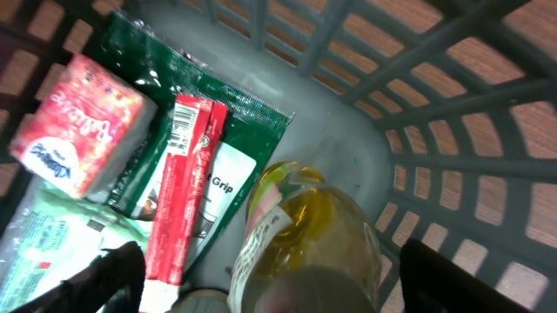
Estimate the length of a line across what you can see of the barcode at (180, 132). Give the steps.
True span ≈ 2.9 cm
Edge pixels: (176, 150), (187, 107)
Apparent span = √((187 − 176)² + (150 − 107)²) = 44 px
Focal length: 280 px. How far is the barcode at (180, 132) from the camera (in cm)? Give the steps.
Distance from the camera = focal length × true span ÷ apparent span = 280 × 2.9 ÷ 44 = 18.5 cm
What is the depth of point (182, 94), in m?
0.184
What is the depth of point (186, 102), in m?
0.184
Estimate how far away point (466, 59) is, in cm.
9.7
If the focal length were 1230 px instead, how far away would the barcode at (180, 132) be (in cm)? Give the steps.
Distance from the camera = focal length × true span ÷ apparent span = 1230 × 2.9 ÷ 44 = 81.1 cm
